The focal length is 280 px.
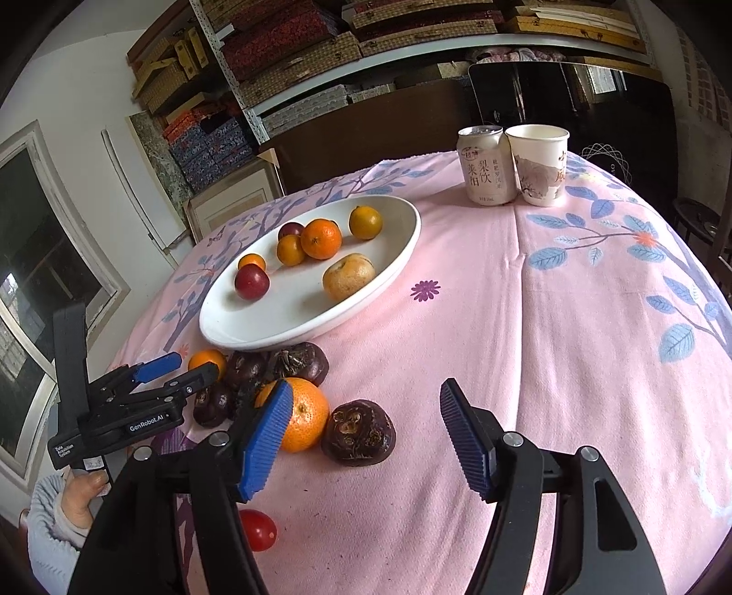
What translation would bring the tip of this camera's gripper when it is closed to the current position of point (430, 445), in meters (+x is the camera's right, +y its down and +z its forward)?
(0.034, 0.038, 0.014)

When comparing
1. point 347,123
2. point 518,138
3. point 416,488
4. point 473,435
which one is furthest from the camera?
point 347,123

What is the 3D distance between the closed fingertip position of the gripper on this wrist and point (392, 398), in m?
0.051

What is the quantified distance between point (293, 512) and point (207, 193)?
148.6 cm

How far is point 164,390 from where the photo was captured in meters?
0.161

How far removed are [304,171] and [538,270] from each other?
113.5 centimetres

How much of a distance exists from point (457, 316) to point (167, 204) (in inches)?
64.39

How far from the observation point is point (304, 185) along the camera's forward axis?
1129mm

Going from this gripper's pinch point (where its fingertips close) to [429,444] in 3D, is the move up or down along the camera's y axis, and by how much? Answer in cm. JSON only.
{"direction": "down", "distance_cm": 3.8}

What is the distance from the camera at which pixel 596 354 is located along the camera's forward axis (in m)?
0.132

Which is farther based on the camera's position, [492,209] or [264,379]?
[492,209]

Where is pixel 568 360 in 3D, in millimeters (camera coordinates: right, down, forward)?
(124, 30, 140)

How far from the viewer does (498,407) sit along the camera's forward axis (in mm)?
142

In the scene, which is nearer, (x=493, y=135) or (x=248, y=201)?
(x=493, y=135)

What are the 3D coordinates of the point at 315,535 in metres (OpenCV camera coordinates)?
(-0.030, 0.128, 0.123)

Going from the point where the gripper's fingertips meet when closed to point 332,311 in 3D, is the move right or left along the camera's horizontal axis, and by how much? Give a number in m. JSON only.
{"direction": "left", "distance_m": 0.025}

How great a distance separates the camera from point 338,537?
0.390 ft

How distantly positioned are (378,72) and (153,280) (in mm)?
1454

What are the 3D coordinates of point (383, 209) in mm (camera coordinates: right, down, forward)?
(17, -119, 312)

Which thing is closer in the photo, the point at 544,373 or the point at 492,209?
the point at 544,373

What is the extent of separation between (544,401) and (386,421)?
0.303 ft

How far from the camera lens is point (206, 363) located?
0.696 ft

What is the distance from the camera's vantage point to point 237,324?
0.907ft

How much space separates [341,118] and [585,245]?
105.7 cm

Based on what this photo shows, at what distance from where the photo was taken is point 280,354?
0.190 m

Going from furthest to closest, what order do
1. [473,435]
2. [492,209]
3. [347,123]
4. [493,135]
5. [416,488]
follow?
[347,123] > [492,209] > [493,135] > [416,488] > [473,435]

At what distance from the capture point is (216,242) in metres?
0.570
